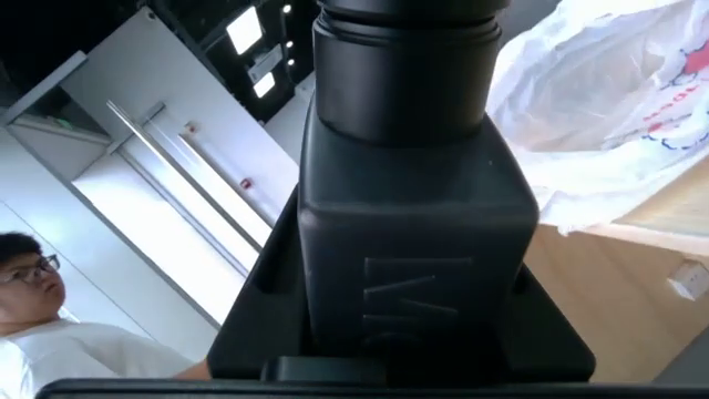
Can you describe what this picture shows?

A black gripper device fills the middle of a tilted indoor view, with a person in glasses at the left, glass doors with long handles behind, and a crumpled plastic bag at the right.

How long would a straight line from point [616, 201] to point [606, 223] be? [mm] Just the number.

20

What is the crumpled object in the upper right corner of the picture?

A white plastic bag

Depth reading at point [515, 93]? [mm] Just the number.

477

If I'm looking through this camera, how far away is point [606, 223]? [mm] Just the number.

294

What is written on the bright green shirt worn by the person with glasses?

The shirt is white, not green.

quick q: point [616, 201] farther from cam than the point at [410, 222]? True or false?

True.

